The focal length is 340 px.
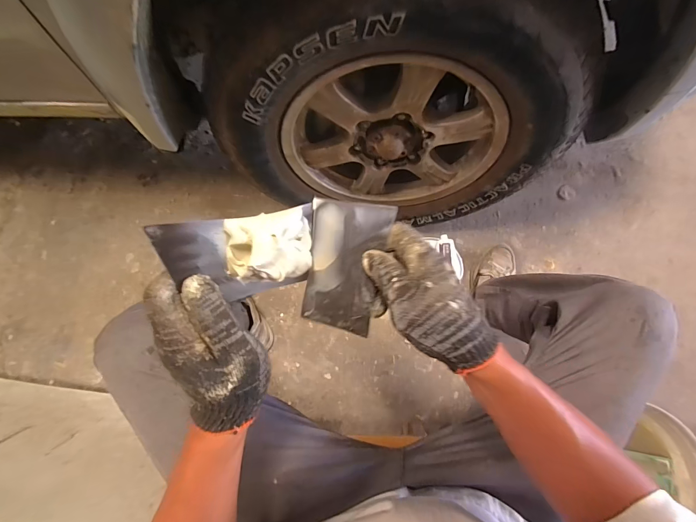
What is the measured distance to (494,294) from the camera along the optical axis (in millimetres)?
733

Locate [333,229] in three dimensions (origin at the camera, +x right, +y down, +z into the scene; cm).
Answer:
(-1.2, -2.7, 29.4)

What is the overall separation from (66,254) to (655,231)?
167.6cm

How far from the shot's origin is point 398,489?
0.404 m

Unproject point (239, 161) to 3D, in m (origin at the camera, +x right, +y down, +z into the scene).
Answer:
(-0.220, -0.202, 0.697)

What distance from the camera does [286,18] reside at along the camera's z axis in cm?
42.2

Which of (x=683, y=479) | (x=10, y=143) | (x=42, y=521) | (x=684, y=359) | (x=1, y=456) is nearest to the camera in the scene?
(x=42, y=521)

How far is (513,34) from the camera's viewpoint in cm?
43.2

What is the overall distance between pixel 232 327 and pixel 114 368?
27.8cm

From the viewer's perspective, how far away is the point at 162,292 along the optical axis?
22.3 cm

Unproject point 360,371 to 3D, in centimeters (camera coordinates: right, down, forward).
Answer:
(3.1, 27.2, 84.7)

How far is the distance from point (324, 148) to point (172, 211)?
54.3 cm

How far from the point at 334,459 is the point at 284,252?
296 mm

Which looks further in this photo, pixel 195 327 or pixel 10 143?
pixel 10 143

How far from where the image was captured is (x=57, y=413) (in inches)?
25.66

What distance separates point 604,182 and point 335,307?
110.2 centimetres

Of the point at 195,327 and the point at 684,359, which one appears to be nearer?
the point at 195,327

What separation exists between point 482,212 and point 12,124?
1517 mm

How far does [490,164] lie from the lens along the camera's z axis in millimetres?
698

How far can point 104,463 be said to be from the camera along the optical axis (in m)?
0.550

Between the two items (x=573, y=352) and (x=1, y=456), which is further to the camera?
(x=1, y=456)

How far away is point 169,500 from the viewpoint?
276 mm

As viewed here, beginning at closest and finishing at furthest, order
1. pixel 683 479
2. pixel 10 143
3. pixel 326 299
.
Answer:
1. pixel 326 299
2. pixel 683 479
3. pixel 10 143
